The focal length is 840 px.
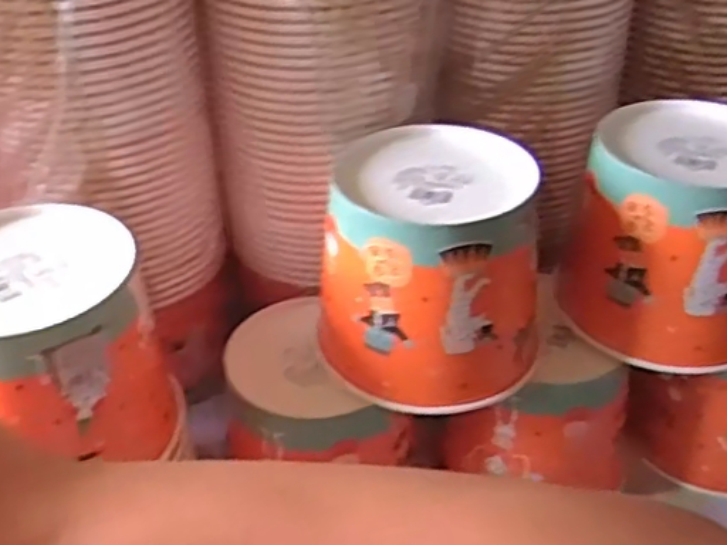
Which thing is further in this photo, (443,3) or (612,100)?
(612,100)

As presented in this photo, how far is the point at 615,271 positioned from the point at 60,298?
0.359m

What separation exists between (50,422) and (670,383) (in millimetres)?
447

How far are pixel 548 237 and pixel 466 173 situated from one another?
6.64 inches

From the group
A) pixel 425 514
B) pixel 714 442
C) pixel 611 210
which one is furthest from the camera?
pixel 714 442

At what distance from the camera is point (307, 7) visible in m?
0.539

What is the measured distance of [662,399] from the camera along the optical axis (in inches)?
25.71

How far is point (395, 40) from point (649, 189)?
19.5 centimetres

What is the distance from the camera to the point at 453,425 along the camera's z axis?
25.25 inches

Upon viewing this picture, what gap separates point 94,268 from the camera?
0.494 m

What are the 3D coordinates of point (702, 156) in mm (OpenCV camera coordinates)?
(230, -79, 570)

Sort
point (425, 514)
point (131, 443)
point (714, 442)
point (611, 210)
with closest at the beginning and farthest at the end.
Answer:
point (425, 514) < point (131, 443) < point (611, 210) < point (714, 442)

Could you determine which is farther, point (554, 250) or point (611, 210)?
point (554, 250)

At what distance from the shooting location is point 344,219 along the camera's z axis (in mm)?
518

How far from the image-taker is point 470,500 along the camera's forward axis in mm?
244

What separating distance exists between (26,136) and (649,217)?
40.9 centimetres

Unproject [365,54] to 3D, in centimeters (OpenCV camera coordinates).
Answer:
(0.1, -14.8, 56.8)

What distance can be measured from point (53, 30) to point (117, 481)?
0.348 m

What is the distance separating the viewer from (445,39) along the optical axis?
0.604 meters

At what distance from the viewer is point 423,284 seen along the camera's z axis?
50.4 cm

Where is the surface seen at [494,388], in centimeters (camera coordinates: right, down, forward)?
(8.6, 7.6, 55.0)

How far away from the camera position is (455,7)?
1.960 ft
